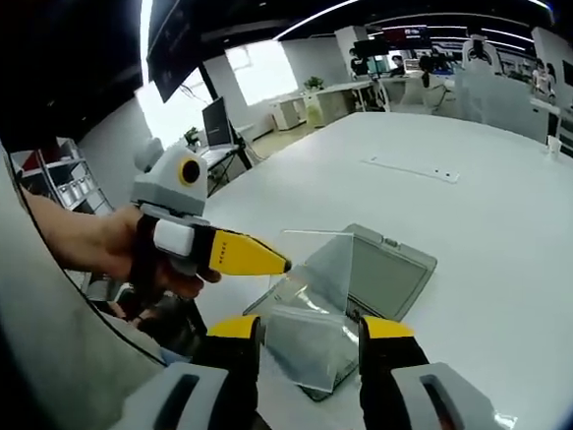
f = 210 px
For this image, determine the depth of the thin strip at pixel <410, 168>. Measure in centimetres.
47
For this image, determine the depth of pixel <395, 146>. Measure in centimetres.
60
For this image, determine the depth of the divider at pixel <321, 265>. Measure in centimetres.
13
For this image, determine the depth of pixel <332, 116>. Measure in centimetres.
378
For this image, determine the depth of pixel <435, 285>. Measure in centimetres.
22
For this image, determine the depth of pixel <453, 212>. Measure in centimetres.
31
